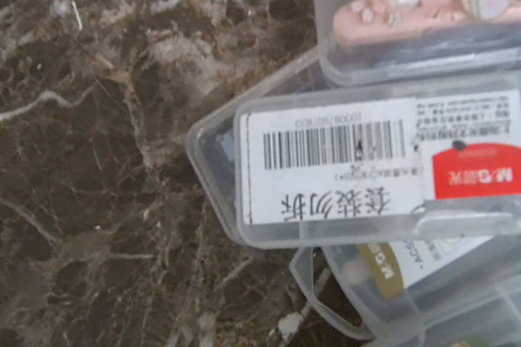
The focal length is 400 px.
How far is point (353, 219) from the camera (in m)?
0.108
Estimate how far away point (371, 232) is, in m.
0.108
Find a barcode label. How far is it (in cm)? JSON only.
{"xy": [374, 139], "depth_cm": 10.9}
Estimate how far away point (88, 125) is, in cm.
16.0
